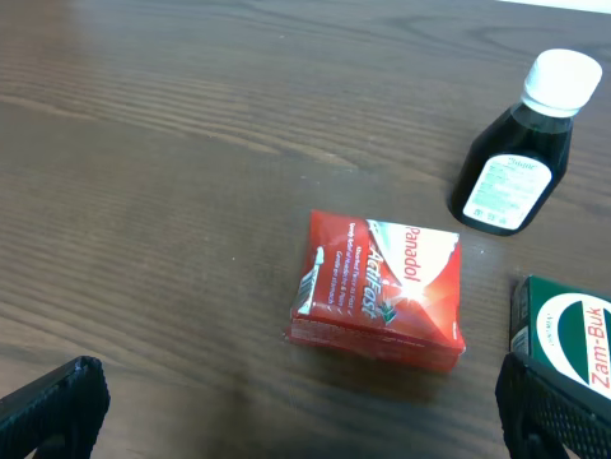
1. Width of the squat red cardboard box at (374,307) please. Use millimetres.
The squat red cardboard box at (374,307): about 79 millimeters.
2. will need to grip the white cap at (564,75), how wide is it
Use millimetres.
30 millimeters or so.
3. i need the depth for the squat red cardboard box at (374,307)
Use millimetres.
201 millimeters, roughly.
